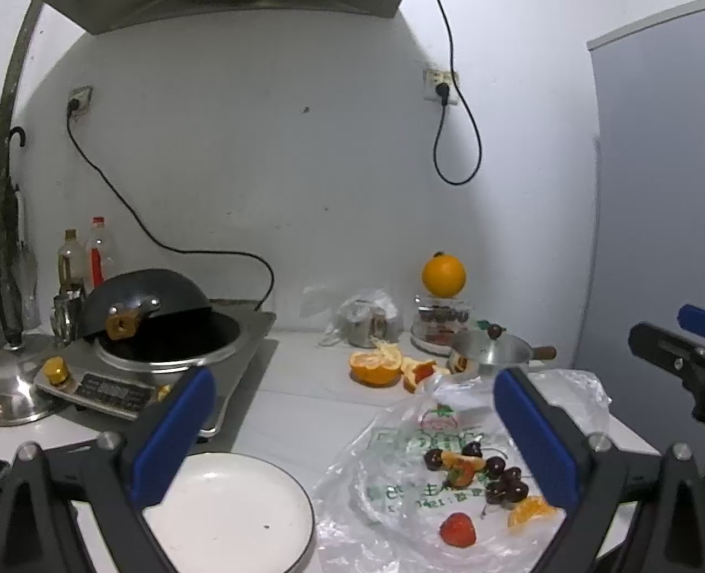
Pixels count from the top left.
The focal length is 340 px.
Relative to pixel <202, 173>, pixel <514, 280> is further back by 152 mm.
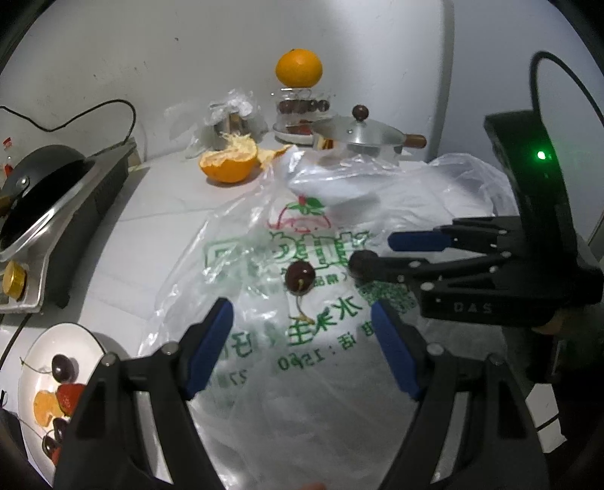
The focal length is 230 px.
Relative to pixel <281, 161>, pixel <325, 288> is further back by 29 mm.
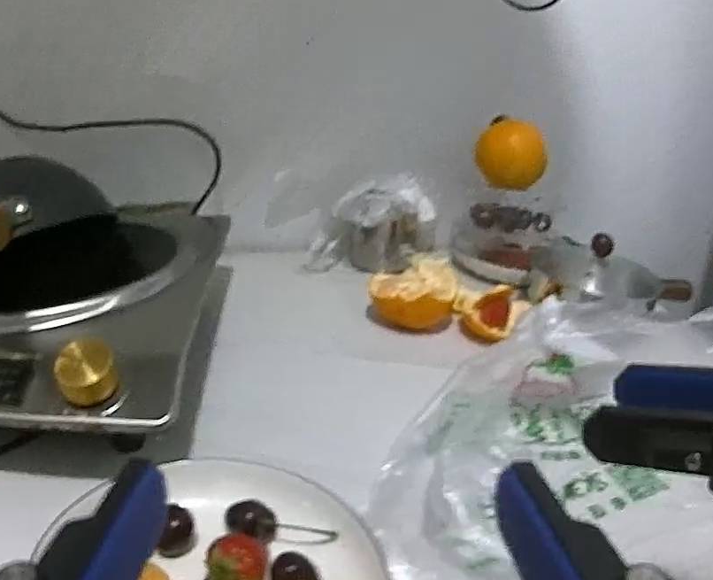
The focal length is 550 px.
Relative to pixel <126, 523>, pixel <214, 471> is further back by 214 mm.
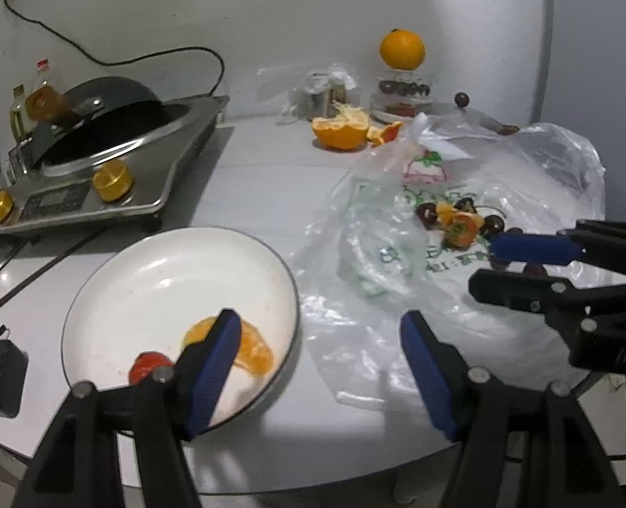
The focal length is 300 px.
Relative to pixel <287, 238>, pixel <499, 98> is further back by 395 mm.
